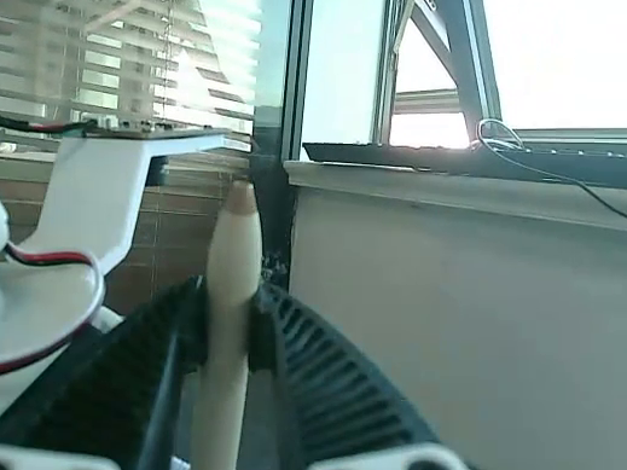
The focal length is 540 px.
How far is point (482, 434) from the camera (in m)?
0.51
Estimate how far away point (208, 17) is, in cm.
71.6
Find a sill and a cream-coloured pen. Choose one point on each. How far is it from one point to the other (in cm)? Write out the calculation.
Sill: pixel (464, 181), depth: about 49.6 cm
Cream-coloured pen: pixel (228, 309), depth: about 12.3 cm
Gap in the image plane: about 19.5 cm
Depth gap = 49.6 - 12.3 = 37.3 cm
Total distance = sqrt(gap in the image plane^2 + depth gap^2) = sqrt(19.5^2 + 37.3^2) = 42.1 cm
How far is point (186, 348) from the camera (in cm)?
11.2
